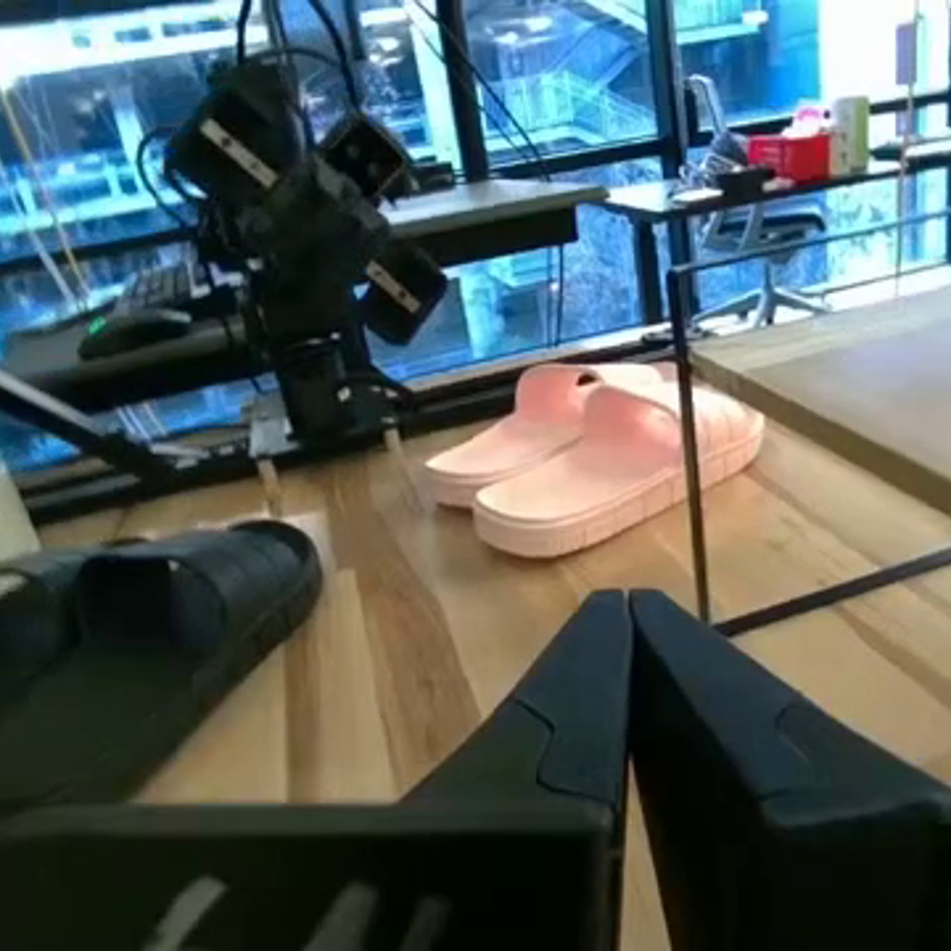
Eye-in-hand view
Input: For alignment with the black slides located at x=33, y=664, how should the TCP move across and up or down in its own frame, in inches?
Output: The gripper should go 10.7 in left and 7.2 in down.
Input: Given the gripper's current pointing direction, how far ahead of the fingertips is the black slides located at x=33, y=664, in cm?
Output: Looks like 27.1 cm.
